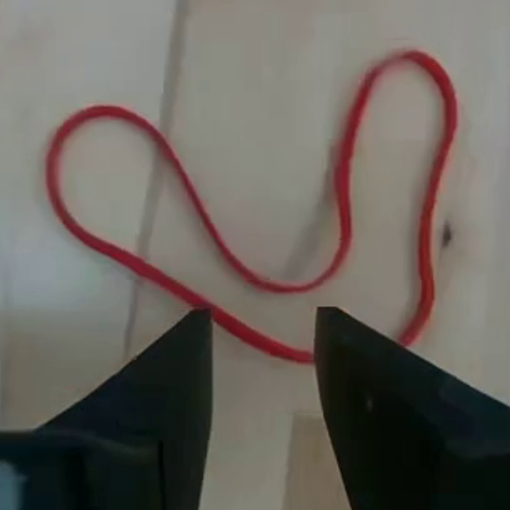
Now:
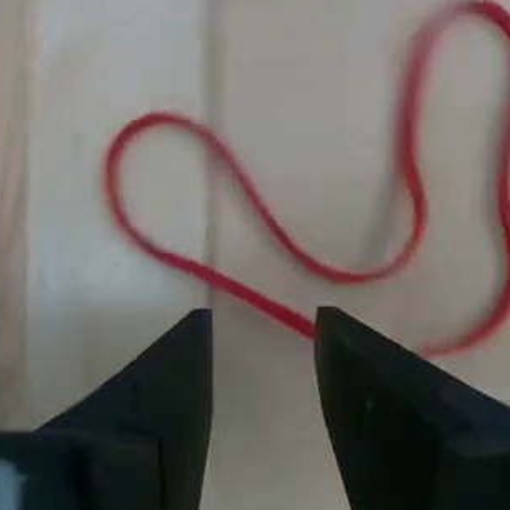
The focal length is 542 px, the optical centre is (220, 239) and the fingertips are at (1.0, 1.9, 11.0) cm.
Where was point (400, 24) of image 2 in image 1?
[349, 64]
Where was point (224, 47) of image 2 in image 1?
[184, 55]
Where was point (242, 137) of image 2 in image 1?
[191, 142]
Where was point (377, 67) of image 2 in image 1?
[323, 96]
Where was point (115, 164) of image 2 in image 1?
[61, 149]
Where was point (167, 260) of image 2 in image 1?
[101, 250]
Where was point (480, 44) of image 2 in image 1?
[416, 91]
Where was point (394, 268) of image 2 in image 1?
[319, 283]
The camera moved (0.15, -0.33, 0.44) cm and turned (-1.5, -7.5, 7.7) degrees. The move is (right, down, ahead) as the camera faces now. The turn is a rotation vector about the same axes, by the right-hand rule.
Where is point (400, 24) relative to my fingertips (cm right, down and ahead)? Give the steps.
Match in image 1: (349, 64)
Lens distortion: small
Without the rotation = (349, 64) rotated by (1.5, 7.5, -7.7) degrees = (401, 20)
Parallax in y = 20 - 24 = -4 px, too small to triangulate
Estimated depth ~ 12.6 cm
Right of the camera = (x - centre x) * depth / focal length = (400 - 220) * 12.6 / 542 = 4.2 cm
Down from the camera = (y - centre y) * depth / focal length = (24 - 239) * 12.6 / 542 = -5.0 cm
Offset = (right, down, depth) - fingertips = (4.2, -5.0, 12.6) - (1.0, 1.9, 11.0) = (3.2, -6.9, 1.6) cm
If I closed now, would that point be between the fingertips? no
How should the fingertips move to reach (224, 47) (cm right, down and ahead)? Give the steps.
Match in image 1: (184, 55)
Lens distortion: small
Without the rotation = (184, 55) rotated by (1.5, 7.5, -7.7) degrees = (229, 41)
Parallax in y = 41 - 47 = -6 px, too small to triangulate
Estimated depth ~ 12.8 cm
Right of the camera = (x - centre x) * depth / focal length = (224 - 220) * 12.8 / 542 = 0.1 cm
Down from the camera = (y - centre y) * depth / focal length = (47 - 239) * 12.8 / 542 = -4.5 cm
Offset = (right, down, depth) - fingertips = (0.1, -4.5, 12.8) - (1.0, 1.9, 11.0) = (-0.9, -6.4, 1.8) cm
If I closed now, would that point be between the fingertips? no
